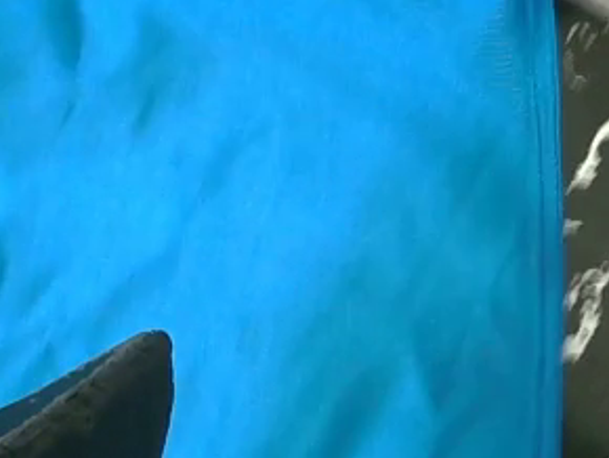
The range from the camera to the surface at (376, 278) is 0.248 meters.
From the look of it, the surface at (427, 301) is 0.242 meters from the camera.
Measured from the camera, the surface at (192, 454) is 0.243 meters away.
Going straight from the surface at (547, 51) to the surface at (416, 284) covers 0.088 meters.
The z-distance from the camera to the surface at (547, 51) is 0.261 meters.
The camera sees the surface at (416, 284) at a depth of 0.245 meters.
